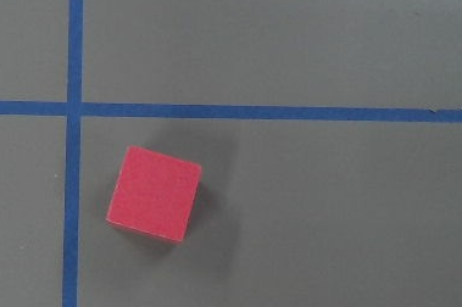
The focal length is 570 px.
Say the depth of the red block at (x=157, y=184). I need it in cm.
35.7
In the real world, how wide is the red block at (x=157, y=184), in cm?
4.9
